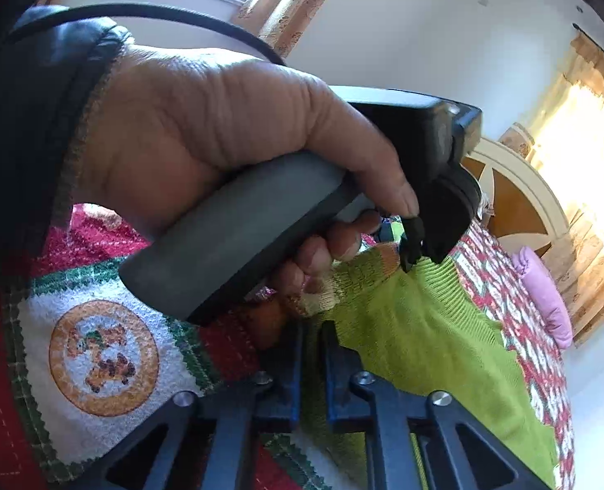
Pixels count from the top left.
Of the spot at pixel (265, 114) and the spot at pixel (387, 359), is the latter farther from the camera? (yes/no)

yes

Of the spot at pixel (346, 203) and the spot at pixel (148, 220), is the latter farther from the camera? (yes/no)

no

Of the spot at pixel (238, 232) and the spot at pixel (275, 285), is the latter farther from the camera? (yes/no)

yes

Not the pixel distance, the real one: how far is the spot at pixel (265, 114) from the spot at pixel (387, 359)? Use inches. Use a full sentence.

distance from the spot at pixel (265, 114) to the spot at pixel (387, 359) is roughly 5.6in

What's the depth to the spot at pixel (292, 447)? Use inches. Use a full sentence.

The photo places the spot at pixel (292, 447) at a depth of 3.3in.

